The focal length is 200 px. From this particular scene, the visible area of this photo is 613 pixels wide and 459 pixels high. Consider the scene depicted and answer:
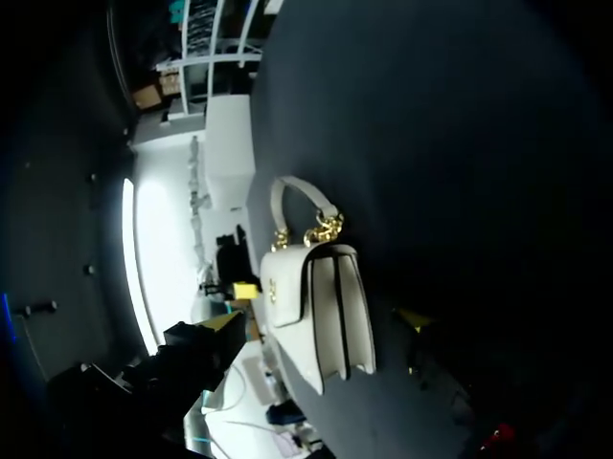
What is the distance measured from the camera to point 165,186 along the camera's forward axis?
247.7cm

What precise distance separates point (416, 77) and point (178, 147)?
3749 mm

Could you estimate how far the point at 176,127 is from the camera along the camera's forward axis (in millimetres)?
2423

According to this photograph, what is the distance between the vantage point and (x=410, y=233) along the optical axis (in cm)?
11.3

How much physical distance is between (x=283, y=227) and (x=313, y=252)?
189 millimetres

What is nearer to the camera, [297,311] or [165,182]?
[297,311]

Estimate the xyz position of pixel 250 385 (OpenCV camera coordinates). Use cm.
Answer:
(-110.6, 248.2, 258.3)

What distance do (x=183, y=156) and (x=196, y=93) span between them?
1209mm

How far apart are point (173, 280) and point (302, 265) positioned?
3.137m

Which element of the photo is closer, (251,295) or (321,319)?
(321,319)

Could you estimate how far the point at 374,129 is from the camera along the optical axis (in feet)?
0.401

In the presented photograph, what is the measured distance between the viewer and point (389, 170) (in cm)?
11.9

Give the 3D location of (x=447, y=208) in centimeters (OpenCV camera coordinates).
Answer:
(6.6, -1.4, 8.7)

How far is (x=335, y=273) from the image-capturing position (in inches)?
6.06

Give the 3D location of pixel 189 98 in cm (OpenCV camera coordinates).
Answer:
(-213.9, -232.1, 229.7)

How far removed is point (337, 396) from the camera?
252 mm

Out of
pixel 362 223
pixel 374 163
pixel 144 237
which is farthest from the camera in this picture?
pixel 144 237

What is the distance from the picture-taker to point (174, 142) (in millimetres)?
2563

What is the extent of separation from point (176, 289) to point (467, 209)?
10.647ft

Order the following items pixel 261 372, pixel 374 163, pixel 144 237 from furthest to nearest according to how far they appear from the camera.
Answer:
pixel 261 372 → pixel 144 237 → pixel 374 163

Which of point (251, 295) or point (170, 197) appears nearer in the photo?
point (251, 295)

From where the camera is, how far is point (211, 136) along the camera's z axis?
476 millimetres

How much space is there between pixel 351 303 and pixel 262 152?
0.397 metres
